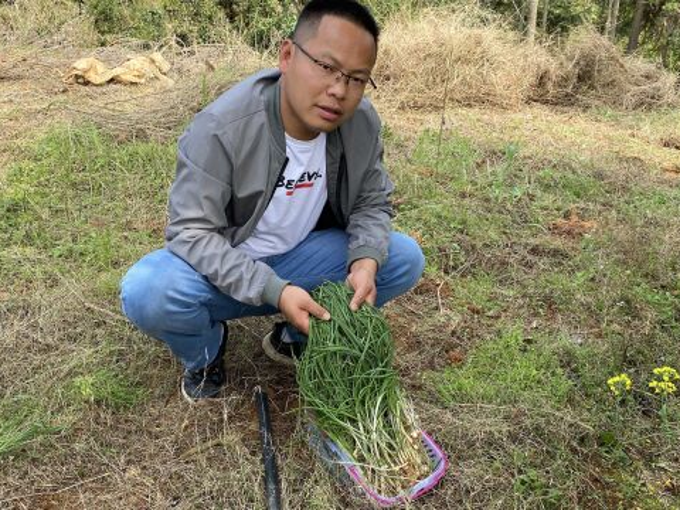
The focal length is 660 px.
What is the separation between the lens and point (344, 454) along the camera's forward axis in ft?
5.88

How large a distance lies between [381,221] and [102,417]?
1090mm

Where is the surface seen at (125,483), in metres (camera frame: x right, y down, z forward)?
(-0.61, 0.65, 1.83)

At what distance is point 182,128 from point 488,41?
3759 mm

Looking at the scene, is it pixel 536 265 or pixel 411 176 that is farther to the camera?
pixel 411 176

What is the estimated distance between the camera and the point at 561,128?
227 inches

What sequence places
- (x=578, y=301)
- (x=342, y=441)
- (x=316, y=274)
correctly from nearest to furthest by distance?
(x=342, y=441) → (x=316, y=274) → (x=578, y=301)

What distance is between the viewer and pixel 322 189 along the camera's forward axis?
7.07ft

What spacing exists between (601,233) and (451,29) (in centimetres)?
390

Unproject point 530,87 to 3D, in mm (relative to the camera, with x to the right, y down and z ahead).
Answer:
(1980, -1749, 6950)

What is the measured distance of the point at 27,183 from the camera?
3.53 meters

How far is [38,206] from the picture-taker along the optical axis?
330 cm

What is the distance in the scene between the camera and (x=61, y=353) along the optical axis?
2.31 meters

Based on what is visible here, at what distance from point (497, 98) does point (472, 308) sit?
13.9 ft

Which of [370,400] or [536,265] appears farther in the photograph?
[536,265]

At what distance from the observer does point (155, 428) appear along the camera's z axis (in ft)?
6.69

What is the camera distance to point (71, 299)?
257cm

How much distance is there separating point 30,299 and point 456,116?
14.1 feet

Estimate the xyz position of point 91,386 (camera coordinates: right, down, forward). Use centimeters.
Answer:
(-81, 43, 210)

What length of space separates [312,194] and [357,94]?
0.39 metres

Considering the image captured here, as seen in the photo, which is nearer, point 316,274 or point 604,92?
point 316,274

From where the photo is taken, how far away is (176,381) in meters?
2.24

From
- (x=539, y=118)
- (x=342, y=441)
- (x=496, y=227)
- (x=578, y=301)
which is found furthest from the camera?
(x=539, y=118)
